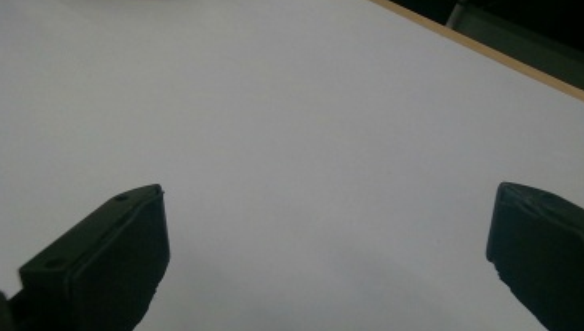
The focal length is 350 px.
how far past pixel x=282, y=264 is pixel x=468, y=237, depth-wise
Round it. Pixel x=468, y=237 sits 4 cm further back.
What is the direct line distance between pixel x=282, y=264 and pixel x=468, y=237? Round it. My estimate is 11 cm.
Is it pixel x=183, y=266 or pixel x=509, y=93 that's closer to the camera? That would be pixel x=183, y=266.
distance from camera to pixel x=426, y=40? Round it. 40 cm from the camera.
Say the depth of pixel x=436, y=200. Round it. That's 22 cm.
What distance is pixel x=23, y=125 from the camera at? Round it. It's roughly 19 cm from the lens.
